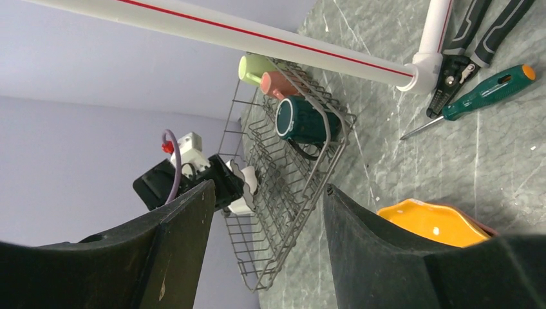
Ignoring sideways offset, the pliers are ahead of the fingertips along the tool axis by twenty centimetres.
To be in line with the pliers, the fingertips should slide twenty-two centimetres right.
